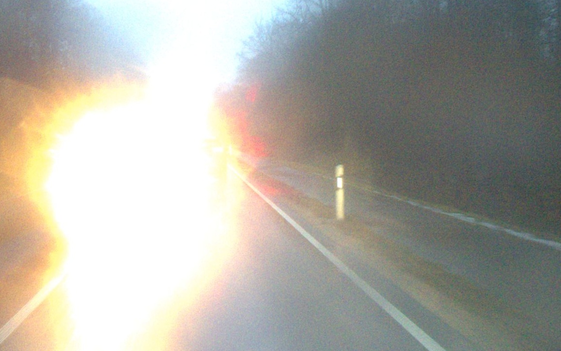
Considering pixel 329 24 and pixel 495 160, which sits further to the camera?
pixel 329 24

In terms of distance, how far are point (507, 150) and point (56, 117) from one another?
43.5 meters

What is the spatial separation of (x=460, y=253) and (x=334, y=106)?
146 feet

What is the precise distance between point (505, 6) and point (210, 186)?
10418 mm

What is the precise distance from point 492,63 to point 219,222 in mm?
9815

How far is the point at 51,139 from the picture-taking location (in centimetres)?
6014

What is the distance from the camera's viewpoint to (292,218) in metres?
15.2

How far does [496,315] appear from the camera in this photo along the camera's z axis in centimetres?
740

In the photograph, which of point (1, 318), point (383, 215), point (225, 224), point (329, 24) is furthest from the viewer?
point (329, 24)

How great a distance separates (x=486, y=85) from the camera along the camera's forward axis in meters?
30.1

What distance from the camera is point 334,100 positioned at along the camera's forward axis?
182 ft

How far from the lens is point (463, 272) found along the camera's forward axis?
9.57 metres

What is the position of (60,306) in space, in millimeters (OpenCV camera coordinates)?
(-1950, 1106, 6909)

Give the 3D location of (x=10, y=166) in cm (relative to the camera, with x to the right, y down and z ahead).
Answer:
(-1406, -40, 4010)

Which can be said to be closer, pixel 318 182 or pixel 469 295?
pixel 469 295

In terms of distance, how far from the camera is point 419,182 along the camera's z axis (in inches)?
1359

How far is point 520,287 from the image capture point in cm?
886

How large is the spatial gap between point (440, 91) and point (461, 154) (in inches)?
191

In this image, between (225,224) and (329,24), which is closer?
(225,224)

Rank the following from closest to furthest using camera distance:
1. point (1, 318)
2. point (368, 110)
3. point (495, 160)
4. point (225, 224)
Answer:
point (1, 318), point (225, 224), point (495, 160), point (368, 110)

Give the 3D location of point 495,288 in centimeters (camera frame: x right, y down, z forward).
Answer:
(220, 110, 837)

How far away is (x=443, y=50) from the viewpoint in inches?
1198

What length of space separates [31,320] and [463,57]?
26.3 meters
